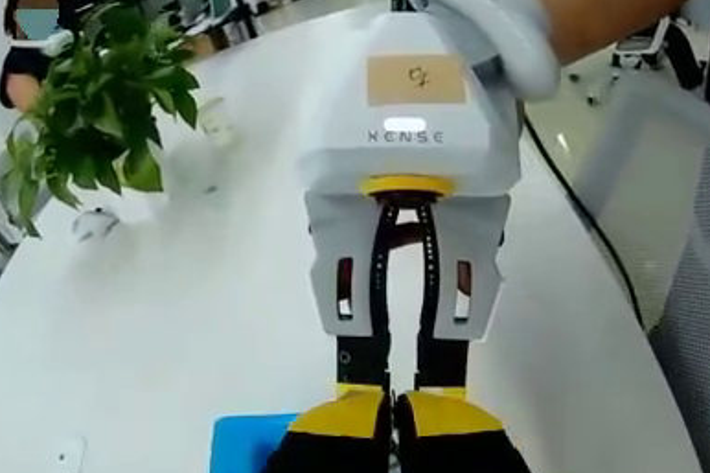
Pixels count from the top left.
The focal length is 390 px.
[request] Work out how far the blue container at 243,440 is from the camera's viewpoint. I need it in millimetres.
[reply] Roughly 245 millimetres
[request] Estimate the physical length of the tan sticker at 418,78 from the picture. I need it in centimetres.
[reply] Roughly 2.5 centimetres
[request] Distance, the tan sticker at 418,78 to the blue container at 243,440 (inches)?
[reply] Roughly 11.1 inches
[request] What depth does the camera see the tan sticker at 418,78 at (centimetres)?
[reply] Roughly 9.6 centimetres
